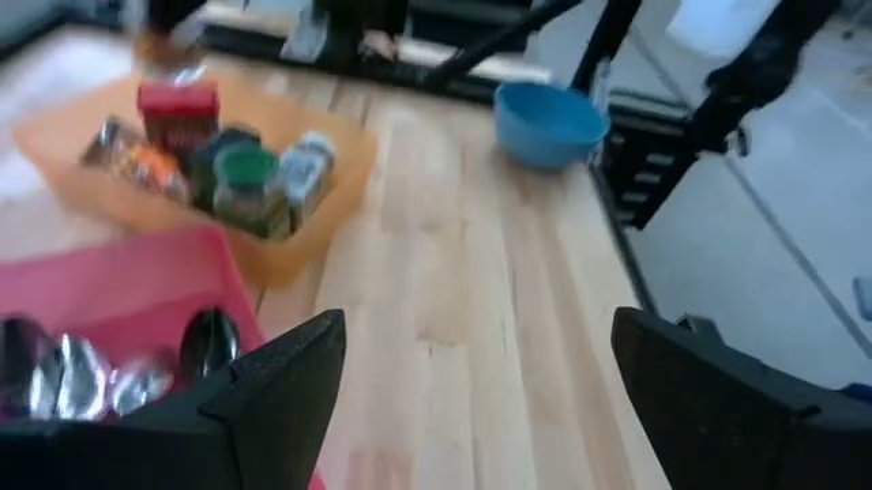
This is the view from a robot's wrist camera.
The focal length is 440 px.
Question: Compared with the left side of the image, does the right side show more or less of the spice jar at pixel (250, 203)?
Answer: less

Question: If the spice jar were dragged vertically to the bottom of the photo, would the bottom-right quarter contain it?
Answer: no

